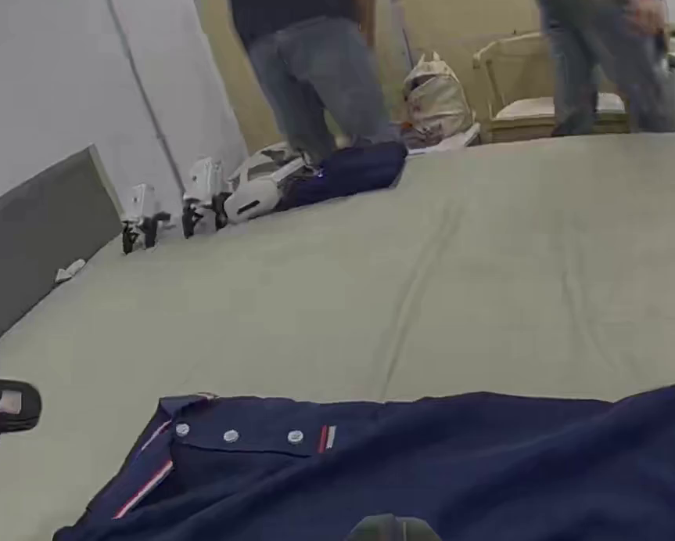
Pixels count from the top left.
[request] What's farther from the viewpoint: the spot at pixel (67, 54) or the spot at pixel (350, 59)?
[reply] The spot at pixel (67, 54)
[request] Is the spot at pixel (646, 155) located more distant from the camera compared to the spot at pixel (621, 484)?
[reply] Yes
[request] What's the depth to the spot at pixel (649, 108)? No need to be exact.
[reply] 1.03 m
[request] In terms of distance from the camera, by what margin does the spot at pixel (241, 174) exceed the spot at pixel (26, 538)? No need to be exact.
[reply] 0.74 m
